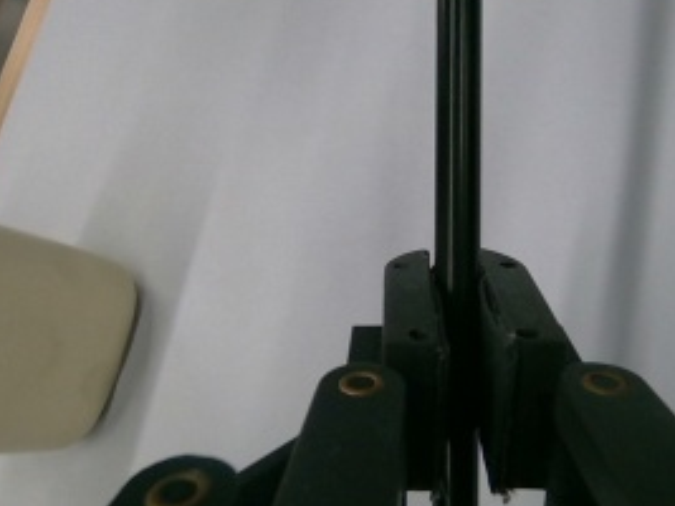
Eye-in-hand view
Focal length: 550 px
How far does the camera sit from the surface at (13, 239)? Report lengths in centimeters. 20.7 cm
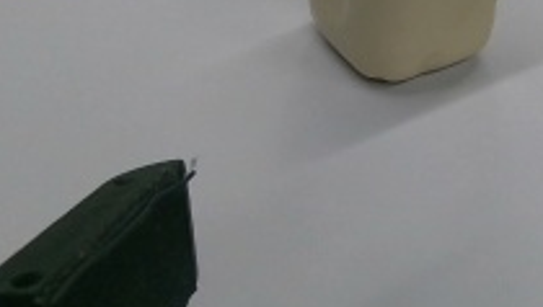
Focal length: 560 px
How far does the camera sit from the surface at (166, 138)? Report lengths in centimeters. 26.2 cm
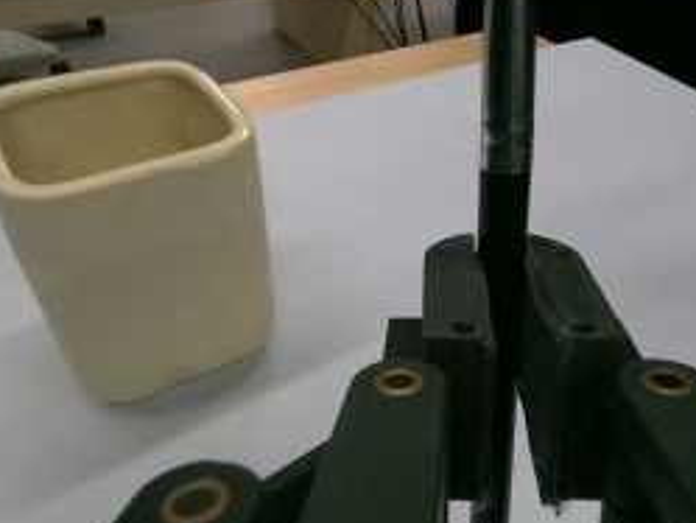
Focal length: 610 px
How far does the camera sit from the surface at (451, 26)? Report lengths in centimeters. 198.7 cm
